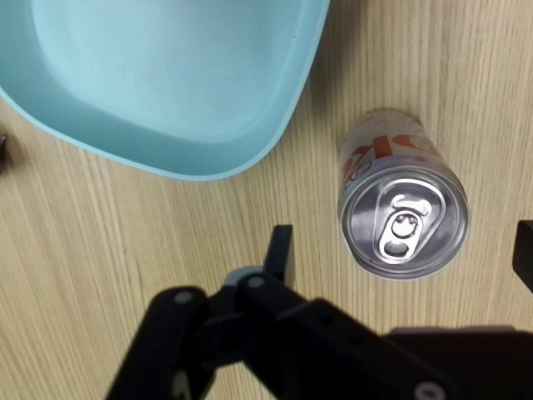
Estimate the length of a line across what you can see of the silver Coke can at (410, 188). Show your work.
Actual size: about 4.9 cm
Opposite edges: (341, 223), (449, 169)
Apparent size = sqrt((449 - 341)^2 + (223 - 169)^2) = 121 px
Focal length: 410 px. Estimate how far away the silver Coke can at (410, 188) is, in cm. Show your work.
Depth = focal length * actual size / apparent size = 410 * 4.9 / 121 = 16.6 cm
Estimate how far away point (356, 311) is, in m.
0.321
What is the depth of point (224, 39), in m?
0.245
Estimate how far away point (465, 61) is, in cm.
24.5
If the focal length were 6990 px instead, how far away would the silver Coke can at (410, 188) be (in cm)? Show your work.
Depth = focal length * actual size / apparent size = 6990 * 4.9 / 121 = 283.1 cm
